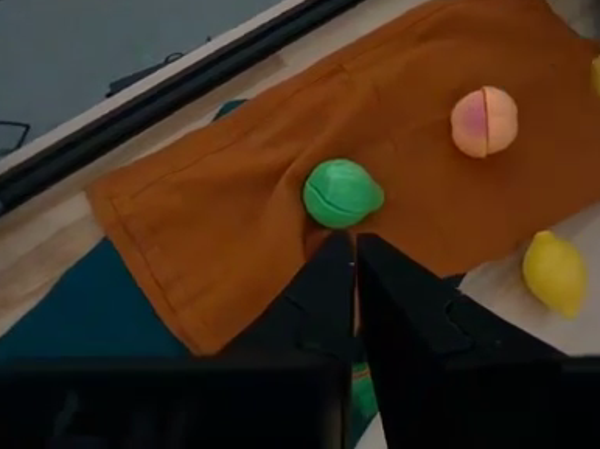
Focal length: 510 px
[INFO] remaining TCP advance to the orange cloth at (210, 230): 9.4 inches
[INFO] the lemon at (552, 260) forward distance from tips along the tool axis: 8.7 inches
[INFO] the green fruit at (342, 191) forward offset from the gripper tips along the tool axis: 9.1 inches
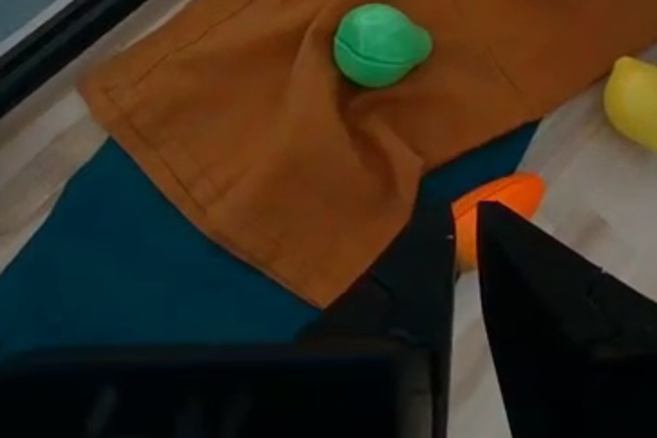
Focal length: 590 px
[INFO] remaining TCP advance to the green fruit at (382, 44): 9.6 inches
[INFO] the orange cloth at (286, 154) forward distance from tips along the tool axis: 8.6 inches
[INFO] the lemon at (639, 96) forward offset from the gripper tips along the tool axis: 9.6 inches
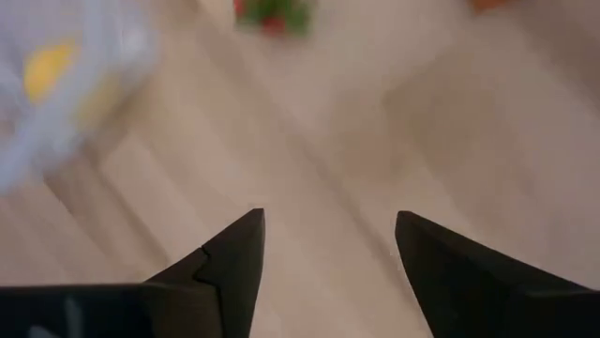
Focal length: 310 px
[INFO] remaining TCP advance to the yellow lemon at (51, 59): 3.4 inches
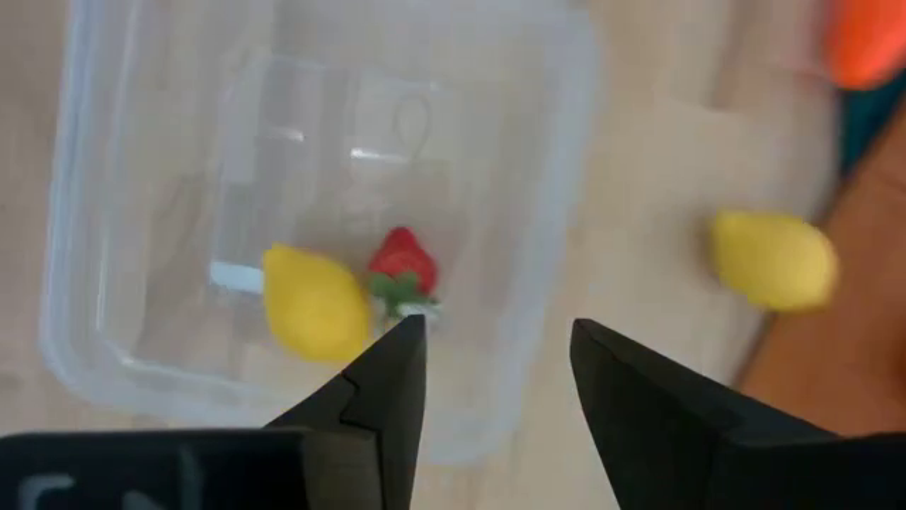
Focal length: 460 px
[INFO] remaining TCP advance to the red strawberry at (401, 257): 3.5 inches
